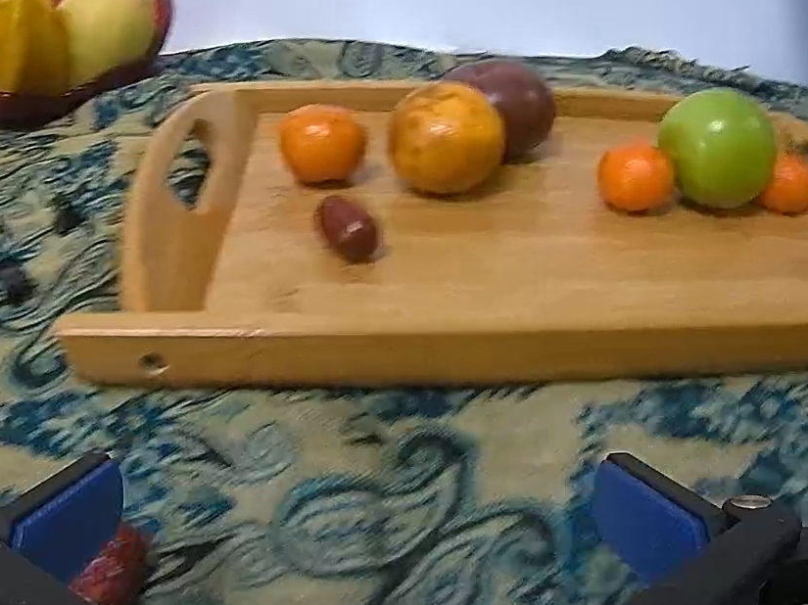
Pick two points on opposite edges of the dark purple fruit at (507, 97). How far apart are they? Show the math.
Actual span ~ 5.3 cm
Edge pixels: (480, 61), (541, 142)
Span in the image = sqrt((541 - 480)**2 + (142 - 61)**2) = 101 px
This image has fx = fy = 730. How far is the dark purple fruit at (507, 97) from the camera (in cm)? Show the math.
Distance from the camera = focal length * actual span / span in the image = 730 * 5.3 / 101 = 38.3 cm
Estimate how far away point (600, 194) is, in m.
0.33
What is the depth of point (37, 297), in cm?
28.1
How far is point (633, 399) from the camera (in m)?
0.23
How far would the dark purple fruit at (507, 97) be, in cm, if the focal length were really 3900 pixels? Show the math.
Distance from the camera = focal length * actual span / span in the image = 3900 * 5.3 / 101 = 204.7 cm
